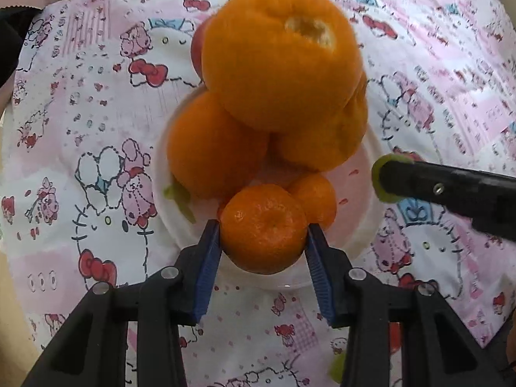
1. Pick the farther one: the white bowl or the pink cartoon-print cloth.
pink cartoon-print cloth
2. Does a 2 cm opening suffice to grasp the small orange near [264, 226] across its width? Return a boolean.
false
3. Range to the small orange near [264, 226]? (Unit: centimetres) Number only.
10.1
